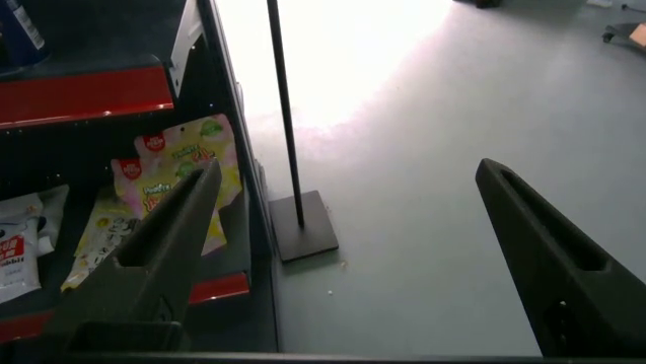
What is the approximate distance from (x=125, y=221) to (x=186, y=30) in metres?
0.441

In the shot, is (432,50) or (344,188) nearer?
(344,188)

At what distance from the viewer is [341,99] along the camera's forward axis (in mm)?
1913

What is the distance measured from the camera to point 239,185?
74.2 cm

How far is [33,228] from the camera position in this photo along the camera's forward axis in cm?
64.5

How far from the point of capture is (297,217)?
1254 mm

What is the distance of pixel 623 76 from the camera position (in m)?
2.181

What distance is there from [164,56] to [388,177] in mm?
1334

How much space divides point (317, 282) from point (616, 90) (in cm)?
224.6

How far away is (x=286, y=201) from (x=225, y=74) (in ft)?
2.513

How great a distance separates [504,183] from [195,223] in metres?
0.096

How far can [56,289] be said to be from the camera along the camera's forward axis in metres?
0.603

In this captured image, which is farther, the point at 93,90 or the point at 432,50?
the point at 432,50

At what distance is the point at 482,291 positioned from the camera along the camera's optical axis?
1.243 metres

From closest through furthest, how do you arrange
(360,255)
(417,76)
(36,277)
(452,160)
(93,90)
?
(93,90) < (36,277) < (360,255) < (452,160) < (417,76)

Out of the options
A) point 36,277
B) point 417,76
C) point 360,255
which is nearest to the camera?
point 36,277

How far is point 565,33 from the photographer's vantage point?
2.482 meters

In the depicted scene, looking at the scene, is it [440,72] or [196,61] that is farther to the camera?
[440,72]

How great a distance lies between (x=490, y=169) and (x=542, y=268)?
3.8 centimetres

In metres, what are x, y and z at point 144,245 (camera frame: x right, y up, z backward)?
(-0.045, -0.016, -0.084)

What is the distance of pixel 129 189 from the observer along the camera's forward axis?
0.565 metres

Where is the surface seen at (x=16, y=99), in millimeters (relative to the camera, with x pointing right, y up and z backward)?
(-284, 76, -307)

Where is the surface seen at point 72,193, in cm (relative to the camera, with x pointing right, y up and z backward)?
(-56.3, -2.5, -74.4)
